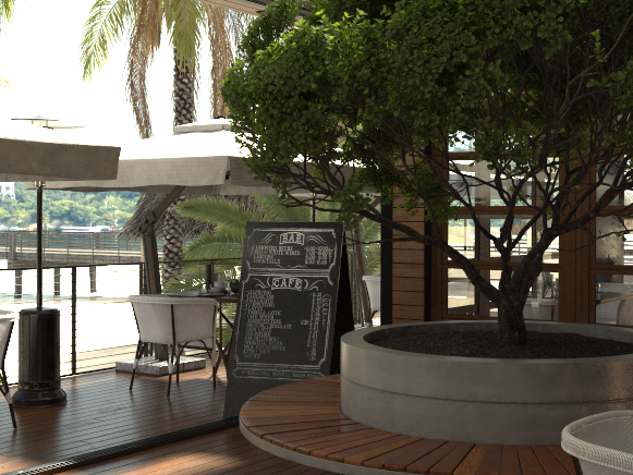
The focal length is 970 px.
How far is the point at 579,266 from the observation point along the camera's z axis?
7.29 metres

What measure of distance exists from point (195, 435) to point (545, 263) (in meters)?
3.01

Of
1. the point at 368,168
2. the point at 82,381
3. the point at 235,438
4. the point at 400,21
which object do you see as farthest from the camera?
the point at 82,381

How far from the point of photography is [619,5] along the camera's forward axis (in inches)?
133

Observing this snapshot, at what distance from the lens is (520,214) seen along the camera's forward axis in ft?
24.9

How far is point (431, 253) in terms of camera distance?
810 centimetres

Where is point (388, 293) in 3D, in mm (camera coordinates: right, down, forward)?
(615, 478, 8221)

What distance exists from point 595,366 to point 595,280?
358 centimetres

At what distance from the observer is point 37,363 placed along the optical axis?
743 cm

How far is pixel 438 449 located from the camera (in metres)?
3.72

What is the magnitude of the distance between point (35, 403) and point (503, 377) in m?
4.61

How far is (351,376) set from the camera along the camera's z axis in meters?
4.34

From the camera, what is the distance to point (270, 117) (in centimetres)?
366

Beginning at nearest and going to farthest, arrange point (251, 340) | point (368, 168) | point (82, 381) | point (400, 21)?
point (400, 21) → point (368, 168) → point (251, 340) → point (82, 381)

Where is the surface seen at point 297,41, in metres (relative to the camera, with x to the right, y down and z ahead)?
(-0.07, -0.73, 3.60)

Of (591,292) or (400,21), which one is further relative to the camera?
(591,292)

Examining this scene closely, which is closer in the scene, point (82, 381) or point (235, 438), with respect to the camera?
point (235, 438)

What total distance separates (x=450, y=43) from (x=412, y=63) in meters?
0.15

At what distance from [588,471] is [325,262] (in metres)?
4.25

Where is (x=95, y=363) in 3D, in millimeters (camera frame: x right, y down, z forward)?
(-5208, 2975, 23384)

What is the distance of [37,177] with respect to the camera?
22.2 ft

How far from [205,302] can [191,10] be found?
640cm
